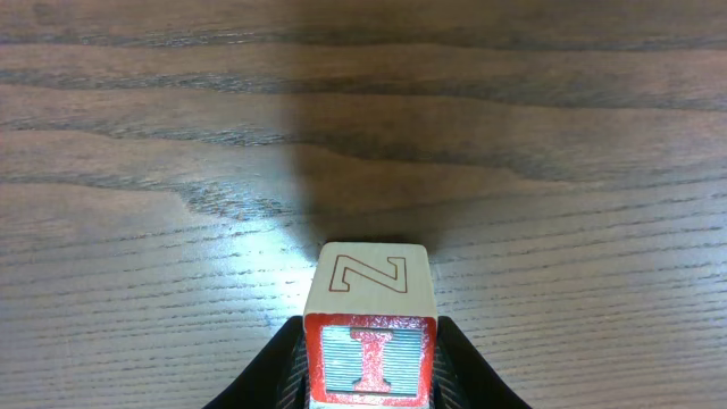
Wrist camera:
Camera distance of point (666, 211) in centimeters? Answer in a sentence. Relative to the camera, point (666, 211) sits at a depth of 10.8 centimeters.
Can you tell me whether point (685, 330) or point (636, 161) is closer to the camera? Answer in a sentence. Of point (636, 161) and point (685, 330), the one nearer the lens is point (636, 161).
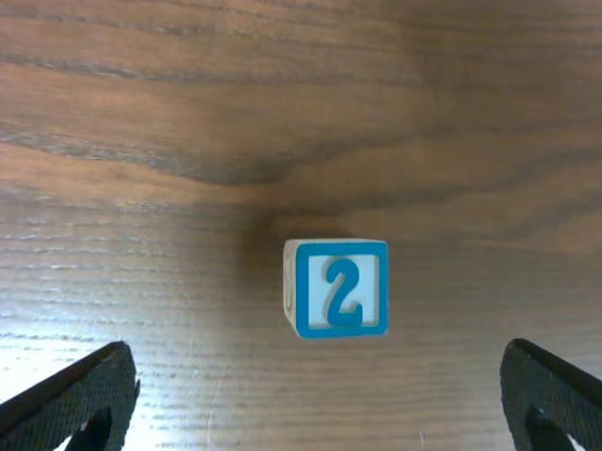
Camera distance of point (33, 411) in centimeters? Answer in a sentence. Relative to the camera, point (33, 411) sits at a depth of 6.6 centimeters.
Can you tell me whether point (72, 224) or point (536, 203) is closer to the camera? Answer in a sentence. Of point (536, 203) and point (72, 224), the one nearer the lens is point (72, 224).
